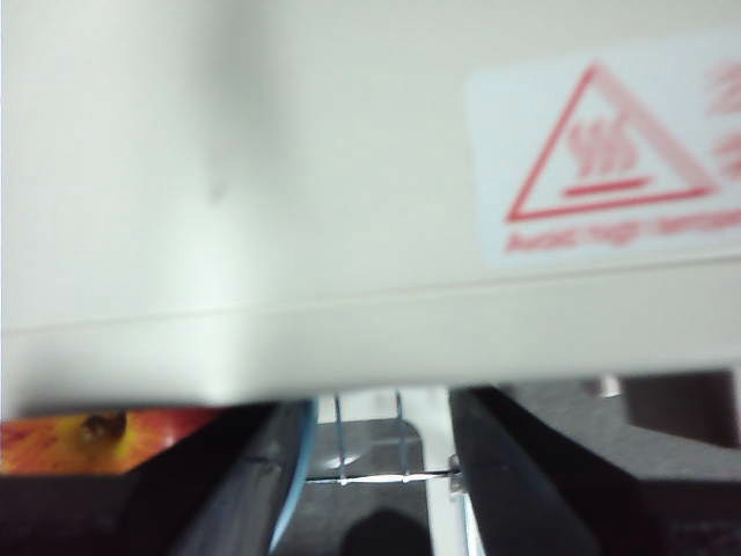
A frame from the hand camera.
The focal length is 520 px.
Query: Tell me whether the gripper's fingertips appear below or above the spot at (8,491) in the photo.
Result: Above
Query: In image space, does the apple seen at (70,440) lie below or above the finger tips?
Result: Below
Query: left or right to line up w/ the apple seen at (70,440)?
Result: Left
